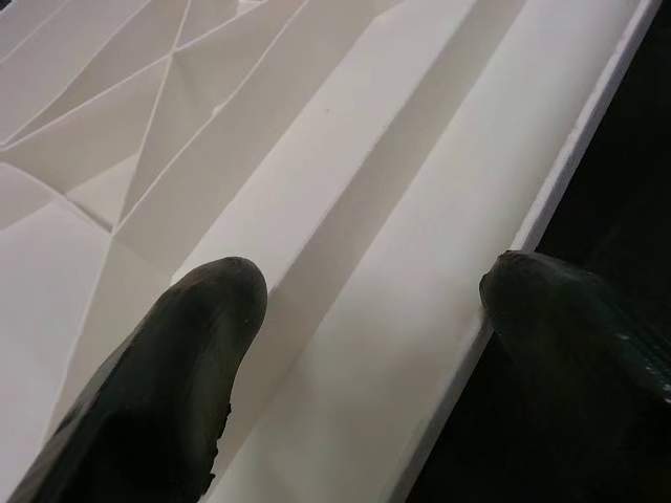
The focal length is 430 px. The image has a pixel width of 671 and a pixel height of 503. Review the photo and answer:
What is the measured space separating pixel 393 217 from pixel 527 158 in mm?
44

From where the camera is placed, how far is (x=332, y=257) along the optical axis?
0.13 meters

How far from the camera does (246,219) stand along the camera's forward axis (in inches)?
6.19

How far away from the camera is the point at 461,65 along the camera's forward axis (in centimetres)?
14.8

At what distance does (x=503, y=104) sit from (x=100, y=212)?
16.1cm

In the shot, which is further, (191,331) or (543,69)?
(543,69)

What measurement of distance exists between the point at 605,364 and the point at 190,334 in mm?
62

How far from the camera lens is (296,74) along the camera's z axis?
16.6 centimetres

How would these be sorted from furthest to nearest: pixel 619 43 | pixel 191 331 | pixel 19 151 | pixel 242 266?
pixel 19 151 > pixel 619 43 > pixel 242 266 > pixel 191 331

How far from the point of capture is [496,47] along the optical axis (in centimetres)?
14.9

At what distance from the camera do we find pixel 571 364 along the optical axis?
68mm

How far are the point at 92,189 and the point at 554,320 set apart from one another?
7.34 inches

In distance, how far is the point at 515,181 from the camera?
0.13 metres

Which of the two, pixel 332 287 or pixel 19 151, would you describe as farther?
pixel 19 151

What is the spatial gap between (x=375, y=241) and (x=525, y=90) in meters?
0.07

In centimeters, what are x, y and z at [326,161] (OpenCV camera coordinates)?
(-0.5, -3.3, 15.6)

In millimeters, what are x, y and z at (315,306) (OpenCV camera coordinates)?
(-7, 16, 126)

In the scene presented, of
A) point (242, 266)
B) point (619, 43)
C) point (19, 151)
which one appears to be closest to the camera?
point (242, 266)

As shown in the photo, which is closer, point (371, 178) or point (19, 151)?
point (371, 178)

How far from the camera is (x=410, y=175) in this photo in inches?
5.57

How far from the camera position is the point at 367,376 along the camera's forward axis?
11.7cm

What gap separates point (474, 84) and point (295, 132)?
69mm

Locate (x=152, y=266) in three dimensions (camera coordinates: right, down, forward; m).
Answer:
(-0.063, 0.005, 0.144)
